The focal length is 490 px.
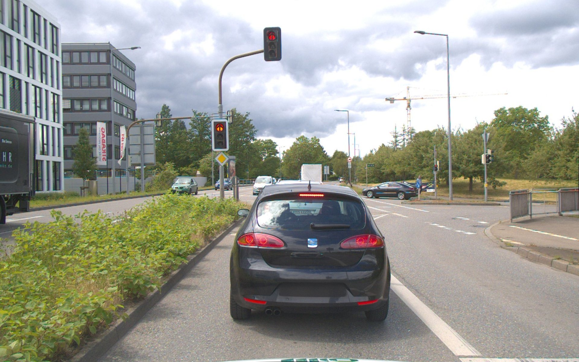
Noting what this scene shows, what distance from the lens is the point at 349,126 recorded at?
2622 inches

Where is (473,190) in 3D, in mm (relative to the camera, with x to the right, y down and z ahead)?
(17699, 1170, 47957)

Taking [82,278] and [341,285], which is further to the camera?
[82,278]

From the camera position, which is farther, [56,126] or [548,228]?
[56,126]

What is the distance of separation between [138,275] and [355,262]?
286 centimetres

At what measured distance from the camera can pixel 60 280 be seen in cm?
597

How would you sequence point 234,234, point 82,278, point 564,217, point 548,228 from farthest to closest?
point 564,217 → point 548,228 → point 234,234 → point 82,278

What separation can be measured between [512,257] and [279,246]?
6907mm

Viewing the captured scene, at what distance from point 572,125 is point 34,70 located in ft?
178

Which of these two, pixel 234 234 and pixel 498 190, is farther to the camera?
pixel 498 190

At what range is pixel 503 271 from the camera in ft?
27.3

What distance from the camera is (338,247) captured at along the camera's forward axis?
479 cm

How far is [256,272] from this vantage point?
4743 millimetres

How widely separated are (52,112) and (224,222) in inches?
1798

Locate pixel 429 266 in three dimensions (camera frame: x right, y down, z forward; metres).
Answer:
(2.42, 1.52, 8.72)

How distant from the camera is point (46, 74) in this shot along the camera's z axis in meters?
51.1

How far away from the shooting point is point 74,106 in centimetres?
7196

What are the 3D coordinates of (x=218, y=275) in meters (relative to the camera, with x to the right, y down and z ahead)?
(-1.20, 1.47, 7.70)

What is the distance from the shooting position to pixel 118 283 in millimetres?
5436

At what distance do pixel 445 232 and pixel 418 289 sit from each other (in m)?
8.16

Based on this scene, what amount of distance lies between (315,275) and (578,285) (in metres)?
4.81

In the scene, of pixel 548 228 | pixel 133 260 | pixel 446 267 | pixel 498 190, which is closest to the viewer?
pixel 133 260

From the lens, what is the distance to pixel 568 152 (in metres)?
47.8
